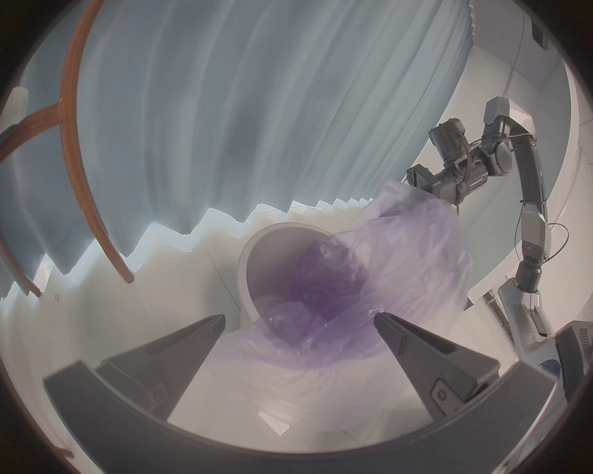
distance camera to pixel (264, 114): 33.1 centimetres
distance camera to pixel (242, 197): 48.4 centimetres
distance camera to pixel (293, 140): 50.6 centimetres
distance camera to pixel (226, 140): 38.1 centimetres
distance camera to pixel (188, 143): 26.0 centimetres
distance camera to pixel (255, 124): 35.2 centimetres
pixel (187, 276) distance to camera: 36.5 centimetres
